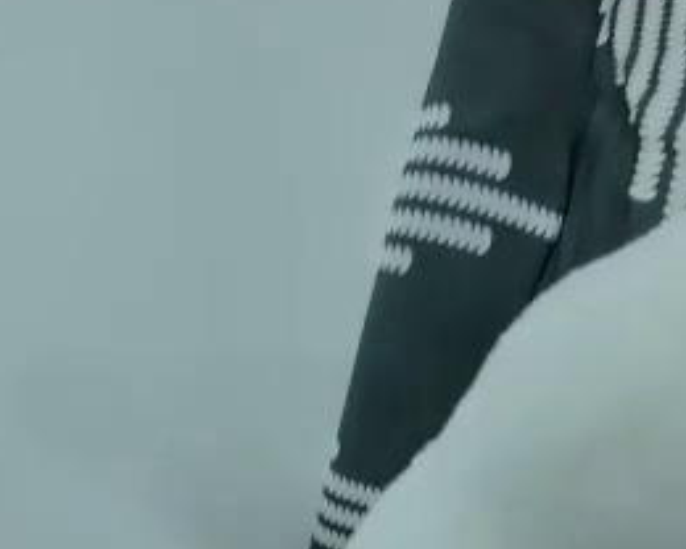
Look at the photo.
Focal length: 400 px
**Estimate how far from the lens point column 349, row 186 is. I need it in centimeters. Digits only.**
77.6

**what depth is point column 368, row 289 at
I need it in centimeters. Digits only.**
78.4

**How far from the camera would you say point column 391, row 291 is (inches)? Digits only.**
28.9

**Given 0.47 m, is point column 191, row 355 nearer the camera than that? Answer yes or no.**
no

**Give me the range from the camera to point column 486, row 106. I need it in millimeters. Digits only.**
708

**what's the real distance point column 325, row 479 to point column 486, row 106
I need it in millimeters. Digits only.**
780

